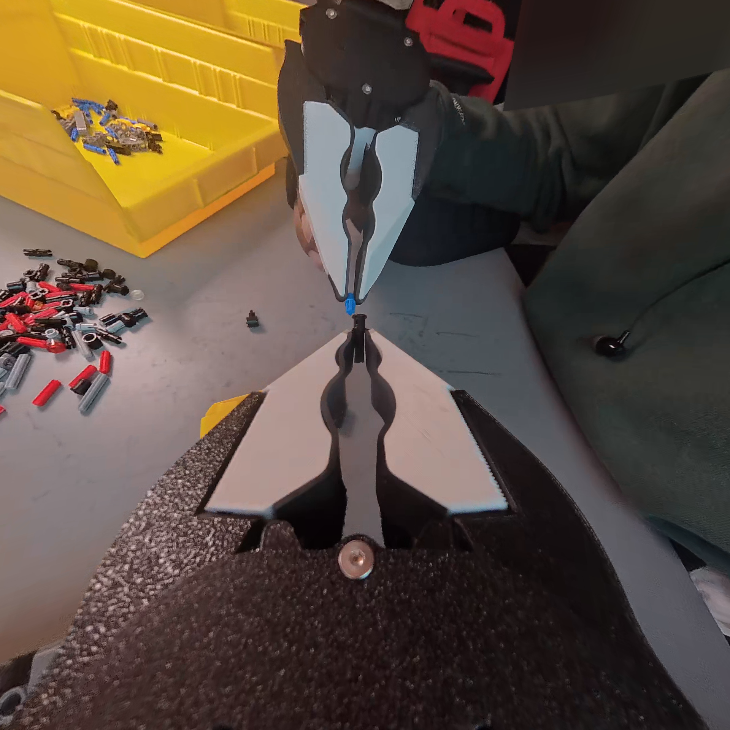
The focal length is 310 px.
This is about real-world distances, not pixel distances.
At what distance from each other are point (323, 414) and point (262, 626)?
0.049 metres

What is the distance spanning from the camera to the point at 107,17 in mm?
309

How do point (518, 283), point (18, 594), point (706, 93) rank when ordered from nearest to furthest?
point (18, 594) < point (706, 93) < point (518, 283)

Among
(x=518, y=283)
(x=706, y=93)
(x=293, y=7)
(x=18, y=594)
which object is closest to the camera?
(x=18, y=594)

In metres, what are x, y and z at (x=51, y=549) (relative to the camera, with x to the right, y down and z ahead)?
(-0.141, 0.083, 0.138)

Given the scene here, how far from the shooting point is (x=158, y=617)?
0.148 feet

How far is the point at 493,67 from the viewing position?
82.7 cm

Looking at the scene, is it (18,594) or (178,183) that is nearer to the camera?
(18,594)

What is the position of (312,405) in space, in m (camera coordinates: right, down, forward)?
(-0.016, 0.012, 0.091)

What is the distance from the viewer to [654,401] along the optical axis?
172mm

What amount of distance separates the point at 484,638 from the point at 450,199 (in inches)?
14.26

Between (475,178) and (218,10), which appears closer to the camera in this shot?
(475,178)

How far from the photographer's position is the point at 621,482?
0.600ft

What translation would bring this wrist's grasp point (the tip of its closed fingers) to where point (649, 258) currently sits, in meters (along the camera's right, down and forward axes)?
(0.175, -0.051, 0.035)

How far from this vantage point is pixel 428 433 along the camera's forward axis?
8.2 centimetres

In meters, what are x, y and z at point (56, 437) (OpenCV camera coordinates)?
(-0.166, 0.039, 0.165)

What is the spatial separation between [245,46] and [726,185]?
1.228 feet

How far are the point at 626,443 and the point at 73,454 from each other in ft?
1.013

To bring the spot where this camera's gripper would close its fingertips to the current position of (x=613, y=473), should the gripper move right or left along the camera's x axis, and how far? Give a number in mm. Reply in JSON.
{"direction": "right", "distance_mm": 152}

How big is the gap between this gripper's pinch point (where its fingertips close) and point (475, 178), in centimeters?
25.2

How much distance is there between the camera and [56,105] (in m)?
0.351

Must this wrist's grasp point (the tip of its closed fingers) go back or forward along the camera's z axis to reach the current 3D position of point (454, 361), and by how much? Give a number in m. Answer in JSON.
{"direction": "forward", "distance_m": 0.081}

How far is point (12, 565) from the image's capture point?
0.133m

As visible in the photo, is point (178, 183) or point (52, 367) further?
point (178, 183)

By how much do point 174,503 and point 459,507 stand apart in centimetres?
6.0

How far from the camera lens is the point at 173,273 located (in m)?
0.245

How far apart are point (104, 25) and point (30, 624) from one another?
1.673 feet
